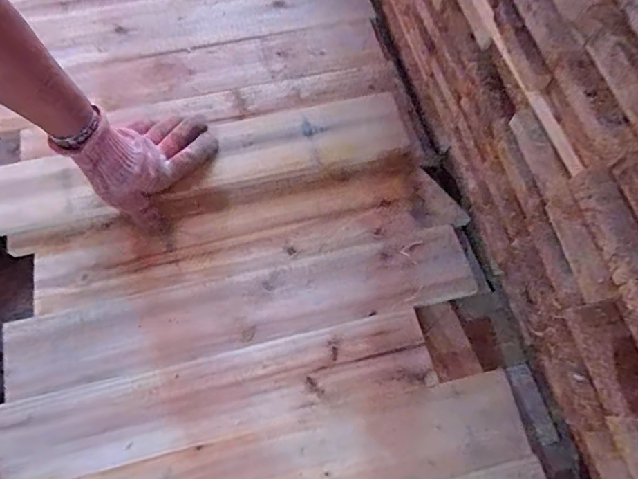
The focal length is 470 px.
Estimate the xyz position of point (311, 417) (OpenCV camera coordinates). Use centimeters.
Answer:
(-0.8, 17.2, 45.6)

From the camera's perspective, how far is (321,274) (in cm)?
51.6

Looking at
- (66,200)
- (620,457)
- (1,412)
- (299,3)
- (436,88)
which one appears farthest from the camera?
(299,3)

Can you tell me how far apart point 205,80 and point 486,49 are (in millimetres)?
346

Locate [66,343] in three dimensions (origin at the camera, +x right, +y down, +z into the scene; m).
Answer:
(-0.261, 0.108, 0.468)

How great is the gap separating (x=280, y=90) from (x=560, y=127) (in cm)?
34.3

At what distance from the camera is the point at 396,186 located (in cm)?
56.6

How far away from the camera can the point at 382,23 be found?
688 mm

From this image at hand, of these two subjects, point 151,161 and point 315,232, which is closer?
point 151,161

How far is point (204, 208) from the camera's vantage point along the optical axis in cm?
52.6

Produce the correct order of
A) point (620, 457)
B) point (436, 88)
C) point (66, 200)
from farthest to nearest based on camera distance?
point (436, 88) → point (66, 200) → point (620, 457)

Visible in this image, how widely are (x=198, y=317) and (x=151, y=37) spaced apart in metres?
0.398

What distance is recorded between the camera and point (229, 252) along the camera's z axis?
516 millimetres

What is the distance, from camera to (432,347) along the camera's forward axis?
1.636 ft

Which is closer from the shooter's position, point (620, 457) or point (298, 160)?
point (620, 457)

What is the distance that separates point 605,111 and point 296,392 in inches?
13.57

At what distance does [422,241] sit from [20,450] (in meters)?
0.456

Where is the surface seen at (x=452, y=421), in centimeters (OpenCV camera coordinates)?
(12.7, 17.5, 46.4)

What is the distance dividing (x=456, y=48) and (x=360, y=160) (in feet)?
0.511

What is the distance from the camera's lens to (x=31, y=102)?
371 millimetres

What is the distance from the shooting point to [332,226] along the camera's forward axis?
21.21 inches

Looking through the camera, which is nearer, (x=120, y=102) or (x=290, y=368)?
(x=290, y=368)

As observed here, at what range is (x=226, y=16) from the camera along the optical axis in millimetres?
655
